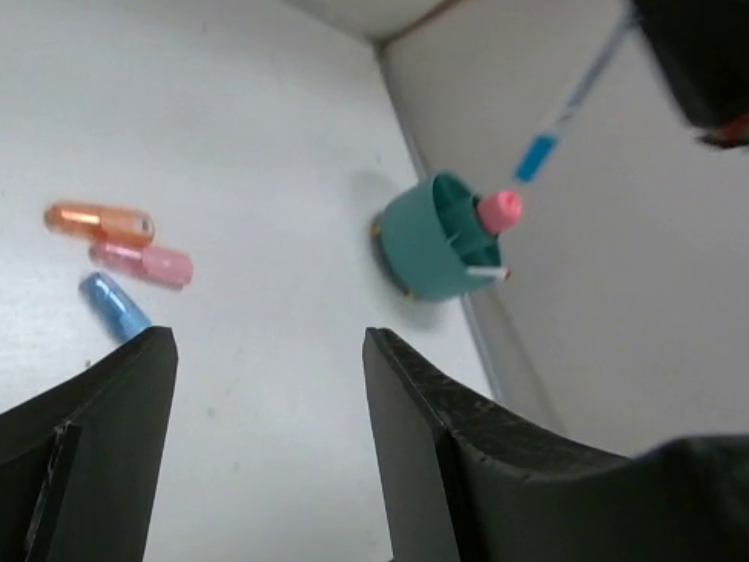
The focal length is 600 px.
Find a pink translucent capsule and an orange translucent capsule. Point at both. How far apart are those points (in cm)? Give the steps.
Pink translucent capsule: pixel (166, 266), depth ~ 48.8 cm
Orange translucent capsule: pixel (74, 218), depth ~ 44.6 cm
Gap across the image ~ 7.0 cm
Depth gap = 48.8 - 44.6 = 4.2 cm
Distance = sqrt(gap across the image**2 + depth gap**2) = sqrt(7.0**2 + 4.2**2) = 8.2 cm
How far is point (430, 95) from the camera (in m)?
0.987
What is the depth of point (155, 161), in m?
0.539
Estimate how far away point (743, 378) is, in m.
0.711
